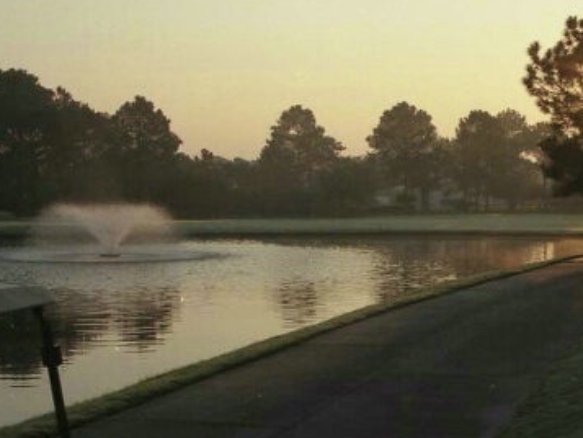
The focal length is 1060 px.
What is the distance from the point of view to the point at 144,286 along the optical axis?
2981 cm

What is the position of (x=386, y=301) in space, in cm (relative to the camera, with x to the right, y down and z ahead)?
(208, 181, 2333)

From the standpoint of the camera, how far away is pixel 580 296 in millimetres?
22807

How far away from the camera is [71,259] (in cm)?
4236

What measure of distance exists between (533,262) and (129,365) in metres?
23.3

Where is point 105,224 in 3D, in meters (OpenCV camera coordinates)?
(-12.15, 0.37, 69.16)

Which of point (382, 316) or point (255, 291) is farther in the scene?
point (255, 291)

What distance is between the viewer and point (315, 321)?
860 inches

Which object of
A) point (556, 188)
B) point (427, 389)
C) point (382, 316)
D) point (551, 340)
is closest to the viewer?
point (427, 389)

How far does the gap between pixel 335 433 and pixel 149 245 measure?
45794 millimetres

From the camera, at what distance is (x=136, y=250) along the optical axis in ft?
161

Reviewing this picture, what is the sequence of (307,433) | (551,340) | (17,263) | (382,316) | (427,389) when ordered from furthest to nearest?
1. (17,263)
2. (382,316)
3. (551,340)
4. (427,389)
5. (307,433)

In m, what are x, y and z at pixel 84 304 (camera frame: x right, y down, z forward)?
(-4.89, 2.02, 25.03)

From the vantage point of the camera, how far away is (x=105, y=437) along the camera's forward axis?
989cm

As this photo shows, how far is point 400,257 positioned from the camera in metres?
43.2

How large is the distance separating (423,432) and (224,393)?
2.97 metres

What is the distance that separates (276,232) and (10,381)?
185ft

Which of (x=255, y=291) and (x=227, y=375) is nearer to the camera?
(x=227, y=375)

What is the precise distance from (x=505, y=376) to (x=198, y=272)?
23138mm

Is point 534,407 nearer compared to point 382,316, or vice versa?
point 534,407

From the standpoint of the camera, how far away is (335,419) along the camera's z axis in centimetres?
1045

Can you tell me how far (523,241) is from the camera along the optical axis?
5820 cm

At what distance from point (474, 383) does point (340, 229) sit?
60253 millimetres
